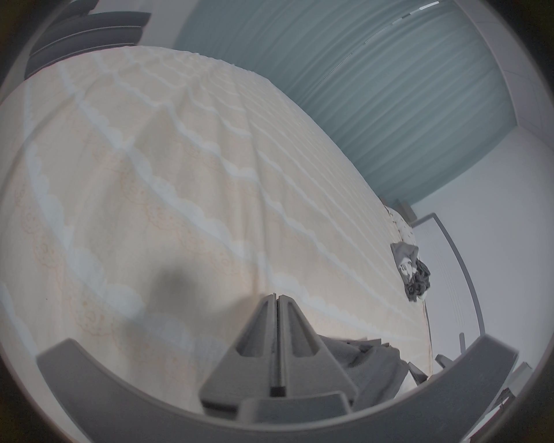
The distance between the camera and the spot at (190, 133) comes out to 13.8 cm.
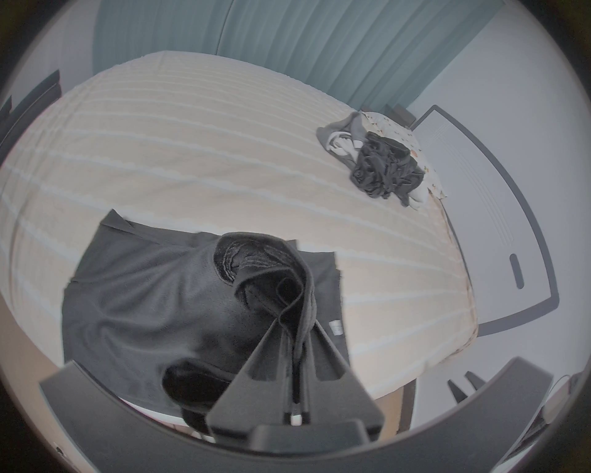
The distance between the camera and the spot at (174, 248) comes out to 14.6 cm.
